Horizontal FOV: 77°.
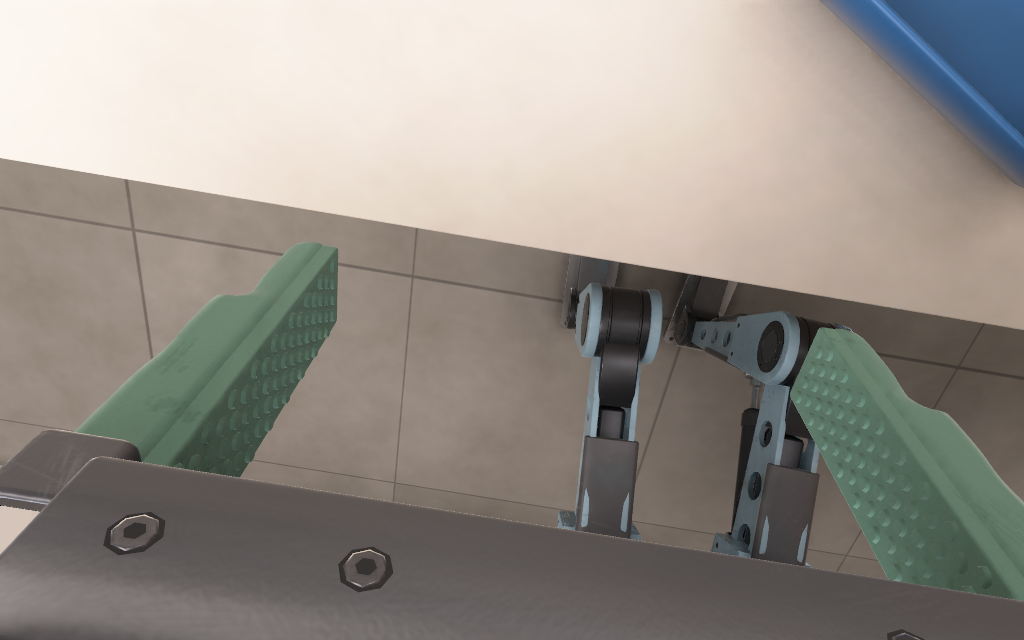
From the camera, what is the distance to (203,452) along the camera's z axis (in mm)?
92

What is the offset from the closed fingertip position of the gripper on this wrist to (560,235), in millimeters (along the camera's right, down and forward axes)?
(19, -58, 287)

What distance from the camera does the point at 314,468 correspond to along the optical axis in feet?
5.008

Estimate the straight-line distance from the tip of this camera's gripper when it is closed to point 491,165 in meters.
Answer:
0.286

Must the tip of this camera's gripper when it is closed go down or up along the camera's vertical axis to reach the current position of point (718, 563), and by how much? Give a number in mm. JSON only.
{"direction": "down", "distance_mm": 24}

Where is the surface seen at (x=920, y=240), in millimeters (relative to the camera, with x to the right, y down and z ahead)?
(269, -52, 424)

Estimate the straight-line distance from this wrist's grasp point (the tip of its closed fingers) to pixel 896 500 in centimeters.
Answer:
7.3

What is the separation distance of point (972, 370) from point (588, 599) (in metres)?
1.531

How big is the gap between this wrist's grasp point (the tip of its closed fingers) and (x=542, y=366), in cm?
120.0

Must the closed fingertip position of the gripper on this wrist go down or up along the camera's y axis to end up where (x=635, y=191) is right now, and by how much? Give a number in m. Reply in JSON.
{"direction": "up", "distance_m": 0.085}

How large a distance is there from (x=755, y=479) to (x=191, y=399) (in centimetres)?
89.1

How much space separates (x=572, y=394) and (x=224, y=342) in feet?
4.239

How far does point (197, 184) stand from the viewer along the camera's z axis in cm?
43.8

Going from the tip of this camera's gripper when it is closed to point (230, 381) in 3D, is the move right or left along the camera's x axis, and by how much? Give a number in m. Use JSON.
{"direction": "left", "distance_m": 0.057}

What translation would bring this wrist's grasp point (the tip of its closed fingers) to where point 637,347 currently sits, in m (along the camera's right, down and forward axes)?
(0.136, 0.032, 0.621)

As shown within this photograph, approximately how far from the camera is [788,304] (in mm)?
1242

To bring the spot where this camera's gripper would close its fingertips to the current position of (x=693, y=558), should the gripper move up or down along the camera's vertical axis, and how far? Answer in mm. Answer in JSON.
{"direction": "down", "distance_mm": 23}

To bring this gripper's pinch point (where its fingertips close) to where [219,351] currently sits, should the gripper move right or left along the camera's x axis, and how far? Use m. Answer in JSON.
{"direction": "left", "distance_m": 0.061}

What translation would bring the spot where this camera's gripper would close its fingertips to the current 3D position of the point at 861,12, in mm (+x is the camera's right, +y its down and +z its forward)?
(157, -152, 164)

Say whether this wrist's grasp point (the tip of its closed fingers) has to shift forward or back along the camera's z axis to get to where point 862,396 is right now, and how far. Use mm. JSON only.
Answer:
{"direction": "back", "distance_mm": 26}
